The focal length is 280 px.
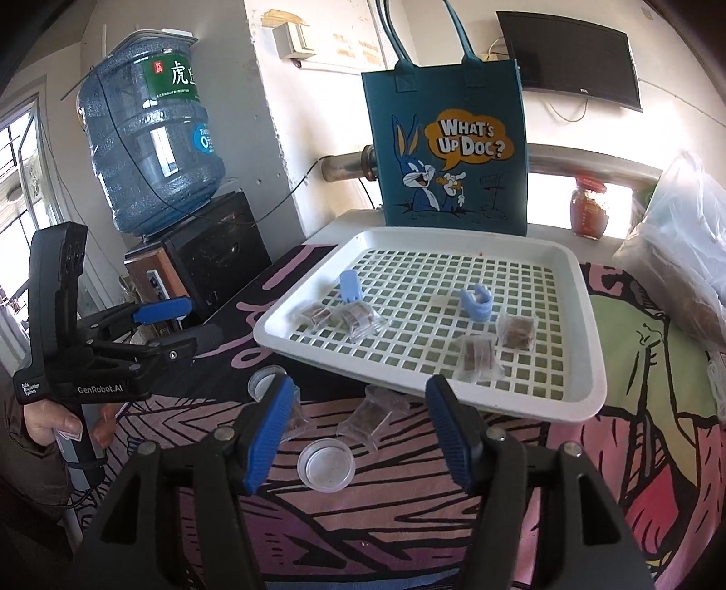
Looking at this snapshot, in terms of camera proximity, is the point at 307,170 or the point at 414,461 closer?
the point at 414,461

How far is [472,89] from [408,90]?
10.0 cm

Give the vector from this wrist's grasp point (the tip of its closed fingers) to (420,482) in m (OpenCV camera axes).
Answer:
(0.038, 0.077, 0.022)

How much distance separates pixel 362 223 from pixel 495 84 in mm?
355

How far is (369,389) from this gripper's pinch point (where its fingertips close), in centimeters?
8.1

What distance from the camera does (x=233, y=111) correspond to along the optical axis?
0.416 metres

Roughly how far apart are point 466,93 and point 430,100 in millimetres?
58

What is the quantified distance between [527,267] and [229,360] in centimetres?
36.4

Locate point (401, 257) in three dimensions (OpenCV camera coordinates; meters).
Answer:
(0.055, -0.065, 0.365)

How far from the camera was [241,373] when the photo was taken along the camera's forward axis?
26.2cm

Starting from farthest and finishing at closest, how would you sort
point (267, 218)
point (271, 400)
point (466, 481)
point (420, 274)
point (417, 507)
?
point (267, 218) → point (420, 274) → point (417, 507) → point (271, 400) → point (466, 481)

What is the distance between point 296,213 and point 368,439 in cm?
45.8

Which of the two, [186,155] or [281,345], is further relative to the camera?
[186,155]

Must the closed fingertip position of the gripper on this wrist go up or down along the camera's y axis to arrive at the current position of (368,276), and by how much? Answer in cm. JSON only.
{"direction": "up", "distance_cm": 7.4}

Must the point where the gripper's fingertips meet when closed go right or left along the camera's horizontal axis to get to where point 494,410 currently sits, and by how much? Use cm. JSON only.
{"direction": "right", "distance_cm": 8.1}

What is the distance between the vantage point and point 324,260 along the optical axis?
13.76 inches

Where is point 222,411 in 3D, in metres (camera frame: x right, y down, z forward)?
(-0.129, 0.098, 0.226)

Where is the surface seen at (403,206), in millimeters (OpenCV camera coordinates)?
(74, -172, 454)

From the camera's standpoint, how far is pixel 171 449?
0.067 meters

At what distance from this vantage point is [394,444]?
0.177m

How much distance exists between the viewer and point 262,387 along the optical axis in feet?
0.782

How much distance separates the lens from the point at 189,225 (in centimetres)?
39.0

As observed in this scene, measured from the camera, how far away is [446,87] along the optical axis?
306 mm

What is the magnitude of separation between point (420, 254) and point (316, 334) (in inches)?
7.18

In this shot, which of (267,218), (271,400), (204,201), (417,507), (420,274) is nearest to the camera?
(271,400)

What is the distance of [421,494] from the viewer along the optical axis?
14.4 centimetres

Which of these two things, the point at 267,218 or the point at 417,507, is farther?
the point at 267,218
